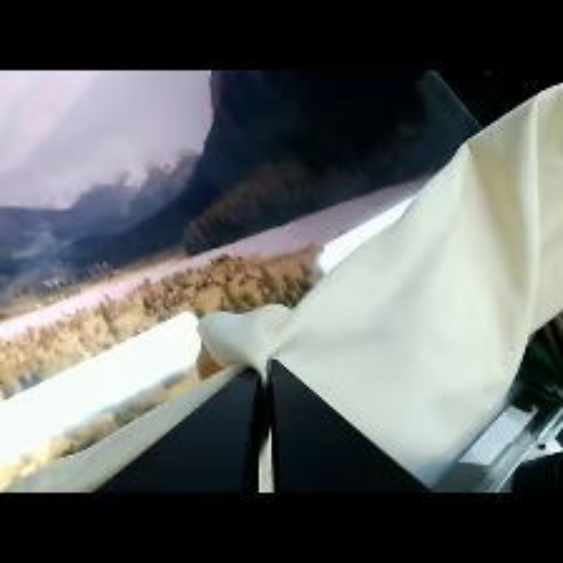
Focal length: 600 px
### Estimate the distance between the camera and the spot at x=134, y=320. (Unit: centimeters) Leave out the unit.
65.1

### Taking 40 cm as the threshold, is the spot at x=287, y=106 beyond it from the camera? Write 1 for yes and 0 for no.
1

### Estimate the distance between the camera and the spot at x=272, y=285. (Unit: centimeters) Leave out the unit.
75.3

### Between the spot at x=307, y=134 and the spot at x=272, y=285, how far is it (centimeters)? Leave out the unit.
28.7

### depth of the spot at x=28, y=147
(Unit: centimeters) Leave out the unit.
69.3

### What distance is the spot at x=307, y=134 from the camera at (centimeters)? Leave out the unit.
91.4

